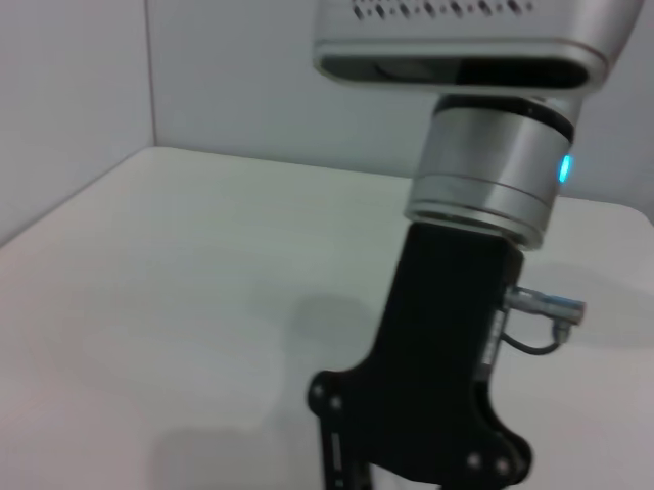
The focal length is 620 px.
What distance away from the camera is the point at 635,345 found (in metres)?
0.473

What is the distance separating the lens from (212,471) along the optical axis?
13.26 inches

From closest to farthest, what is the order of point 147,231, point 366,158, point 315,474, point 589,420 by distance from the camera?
point 315,474 < point 589,420 < point 147,231 < point 366,158

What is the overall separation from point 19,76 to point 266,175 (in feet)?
0.932

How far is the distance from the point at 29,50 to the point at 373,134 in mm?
375

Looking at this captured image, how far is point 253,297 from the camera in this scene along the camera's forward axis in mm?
491

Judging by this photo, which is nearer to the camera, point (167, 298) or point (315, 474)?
point (315, 474)

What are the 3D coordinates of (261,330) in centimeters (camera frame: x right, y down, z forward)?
(-4.3, 6.0, 45.3)

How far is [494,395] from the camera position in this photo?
0.409m

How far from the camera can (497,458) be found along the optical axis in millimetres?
214

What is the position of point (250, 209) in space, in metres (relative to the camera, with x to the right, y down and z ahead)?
(-0.071, -0.039, 0.638)

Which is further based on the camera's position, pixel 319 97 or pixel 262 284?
pixel 319 97

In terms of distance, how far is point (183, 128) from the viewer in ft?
2.533

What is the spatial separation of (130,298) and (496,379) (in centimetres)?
27.4

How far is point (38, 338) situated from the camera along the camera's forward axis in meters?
0.426

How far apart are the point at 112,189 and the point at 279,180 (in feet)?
0.594

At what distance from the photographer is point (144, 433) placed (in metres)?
0.357

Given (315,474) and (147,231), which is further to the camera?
(147,231)

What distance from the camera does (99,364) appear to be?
1.332 ft

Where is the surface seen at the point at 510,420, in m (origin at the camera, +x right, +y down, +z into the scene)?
(0.118, 0.107, 0.390)

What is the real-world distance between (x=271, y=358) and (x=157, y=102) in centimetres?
45.0

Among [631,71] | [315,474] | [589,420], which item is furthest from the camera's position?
[631,71]

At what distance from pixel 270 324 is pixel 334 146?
349 mm
